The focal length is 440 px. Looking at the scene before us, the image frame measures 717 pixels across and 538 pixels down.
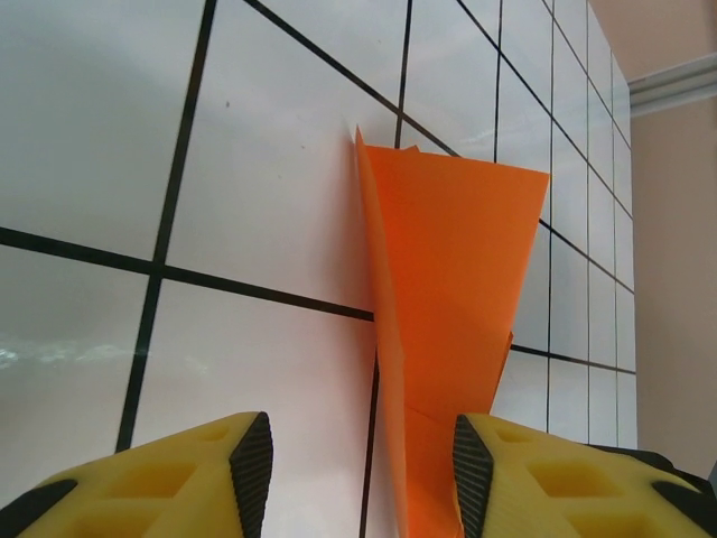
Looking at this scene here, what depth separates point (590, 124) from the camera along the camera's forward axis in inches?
18.41

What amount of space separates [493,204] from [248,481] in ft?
0.40

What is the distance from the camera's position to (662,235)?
0.61 meters

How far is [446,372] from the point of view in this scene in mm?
168

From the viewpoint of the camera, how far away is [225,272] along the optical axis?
0.464 ft

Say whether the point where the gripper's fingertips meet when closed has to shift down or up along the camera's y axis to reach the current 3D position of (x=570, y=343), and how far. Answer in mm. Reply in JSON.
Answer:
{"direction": "down", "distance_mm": 27}

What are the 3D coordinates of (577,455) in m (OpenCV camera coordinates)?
(0.036, 0.030, 0.071)

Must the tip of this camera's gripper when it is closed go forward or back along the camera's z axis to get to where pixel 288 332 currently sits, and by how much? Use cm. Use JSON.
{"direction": "forward", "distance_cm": 6.4}

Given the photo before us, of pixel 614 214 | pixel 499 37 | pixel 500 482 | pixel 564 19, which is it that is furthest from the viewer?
pixel 614 214

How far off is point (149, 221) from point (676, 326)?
668 millimetres

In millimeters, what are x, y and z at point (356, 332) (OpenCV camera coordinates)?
(0, 25, 184)

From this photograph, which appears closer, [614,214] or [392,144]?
[392,144]

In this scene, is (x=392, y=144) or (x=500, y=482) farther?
(x=392, y=144)

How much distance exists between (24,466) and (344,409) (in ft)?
0.34

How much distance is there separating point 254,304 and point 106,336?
0.152ft

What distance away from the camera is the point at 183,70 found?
0.14m

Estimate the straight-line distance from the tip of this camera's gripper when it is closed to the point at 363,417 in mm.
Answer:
94

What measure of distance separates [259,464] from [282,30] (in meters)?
0.15

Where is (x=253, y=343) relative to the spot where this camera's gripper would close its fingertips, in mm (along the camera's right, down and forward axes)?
(-36, -10, 54)

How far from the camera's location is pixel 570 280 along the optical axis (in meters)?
0.38

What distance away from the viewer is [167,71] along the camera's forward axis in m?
0.13

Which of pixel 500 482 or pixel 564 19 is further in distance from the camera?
pixel 564 19

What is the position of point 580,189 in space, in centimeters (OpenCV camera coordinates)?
(21.6, -7.8, 42.3)

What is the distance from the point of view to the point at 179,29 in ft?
0.44

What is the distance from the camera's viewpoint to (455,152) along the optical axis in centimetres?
25.2

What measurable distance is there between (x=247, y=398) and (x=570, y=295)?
1.067ft

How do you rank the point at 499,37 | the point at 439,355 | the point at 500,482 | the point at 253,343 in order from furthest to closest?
1. the point at 499,37
2. the point at 439,355
3. the point at 253,343
4. the point at 500,482
